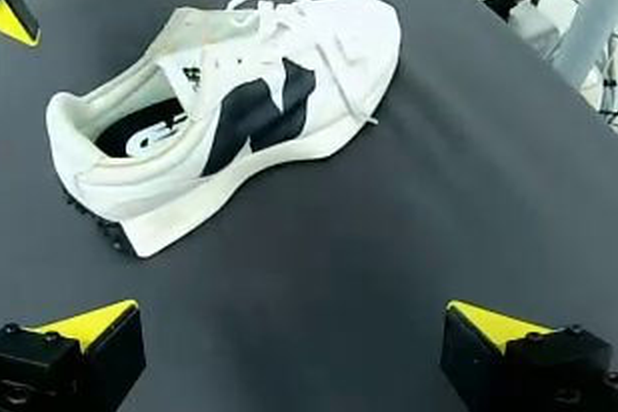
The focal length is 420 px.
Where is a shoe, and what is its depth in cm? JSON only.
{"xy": [239, 95], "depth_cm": 25.0}
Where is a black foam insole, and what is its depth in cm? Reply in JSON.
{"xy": [113, 141], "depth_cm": 26.2}
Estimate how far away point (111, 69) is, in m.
0.397
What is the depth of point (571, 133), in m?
0.317
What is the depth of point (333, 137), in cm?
31.2
